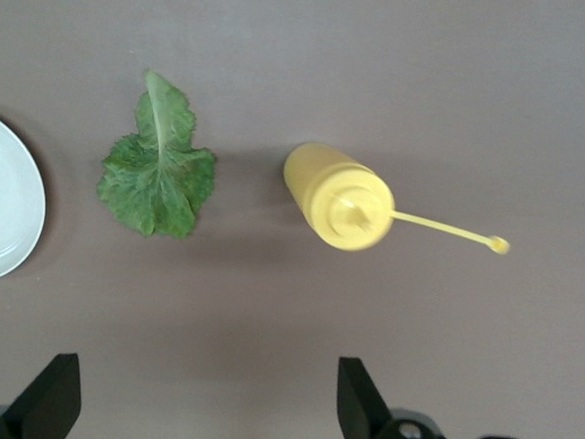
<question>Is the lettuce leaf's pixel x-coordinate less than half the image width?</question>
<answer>yes</answer>
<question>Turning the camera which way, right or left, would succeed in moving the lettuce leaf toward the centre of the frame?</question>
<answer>left</answer>
